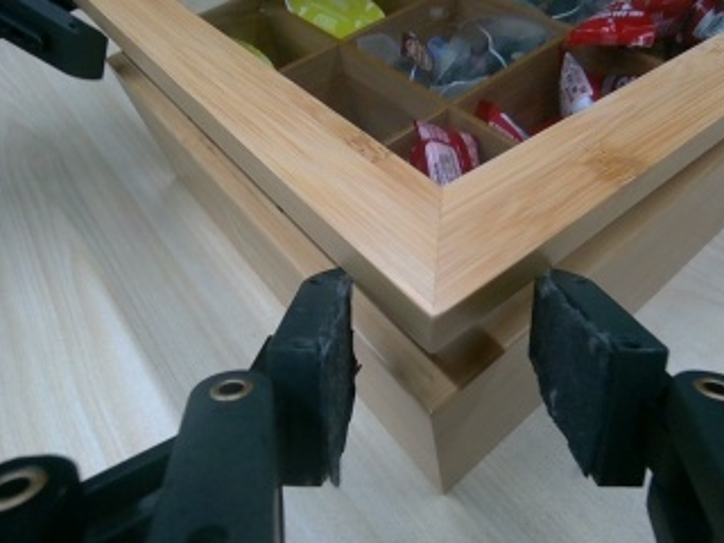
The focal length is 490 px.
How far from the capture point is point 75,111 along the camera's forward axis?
0.358 m

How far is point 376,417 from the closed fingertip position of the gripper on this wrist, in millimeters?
89

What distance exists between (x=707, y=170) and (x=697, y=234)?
63 millimetres

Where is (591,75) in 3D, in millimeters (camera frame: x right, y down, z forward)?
(83, -71, 171)

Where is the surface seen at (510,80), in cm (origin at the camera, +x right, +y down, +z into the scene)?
(5.6, -7.3, 18.3)

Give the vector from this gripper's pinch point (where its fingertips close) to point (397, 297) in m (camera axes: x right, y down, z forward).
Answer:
(-0.011, -0.002, -0.024)

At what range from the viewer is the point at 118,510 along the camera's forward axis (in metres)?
0.063

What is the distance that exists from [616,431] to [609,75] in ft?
0.511

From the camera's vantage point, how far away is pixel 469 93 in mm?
175

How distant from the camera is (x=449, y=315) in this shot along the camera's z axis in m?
0.082

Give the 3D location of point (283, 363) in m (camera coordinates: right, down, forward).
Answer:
(-0.011, 0.013, 0.071)

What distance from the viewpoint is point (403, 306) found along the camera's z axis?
0.284 feet

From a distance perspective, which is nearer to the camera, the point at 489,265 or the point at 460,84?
the point at 489,265

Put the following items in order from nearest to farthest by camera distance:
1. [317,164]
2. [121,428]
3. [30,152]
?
1. [317,164]
2. [121,428]
3. [30,152]

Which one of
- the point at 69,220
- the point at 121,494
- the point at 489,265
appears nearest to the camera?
the point at 121,494

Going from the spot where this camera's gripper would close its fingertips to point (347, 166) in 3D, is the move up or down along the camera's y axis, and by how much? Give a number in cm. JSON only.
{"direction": "up", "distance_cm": 2.9}

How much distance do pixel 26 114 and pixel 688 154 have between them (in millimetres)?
413

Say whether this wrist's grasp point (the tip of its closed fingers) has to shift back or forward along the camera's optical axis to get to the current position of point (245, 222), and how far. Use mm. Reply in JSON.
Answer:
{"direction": "forward", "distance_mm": 60}

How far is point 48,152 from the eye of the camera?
13.04 inches

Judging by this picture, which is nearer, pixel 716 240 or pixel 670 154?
pixel 670 154

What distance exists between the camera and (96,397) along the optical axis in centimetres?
21.3

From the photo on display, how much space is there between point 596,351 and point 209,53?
0.154 metres

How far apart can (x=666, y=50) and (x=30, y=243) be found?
0.330m

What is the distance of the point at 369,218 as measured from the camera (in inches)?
3.69

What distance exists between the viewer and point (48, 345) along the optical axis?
234 mm

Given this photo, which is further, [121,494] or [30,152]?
[30,152]

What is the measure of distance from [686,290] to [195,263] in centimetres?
22.5
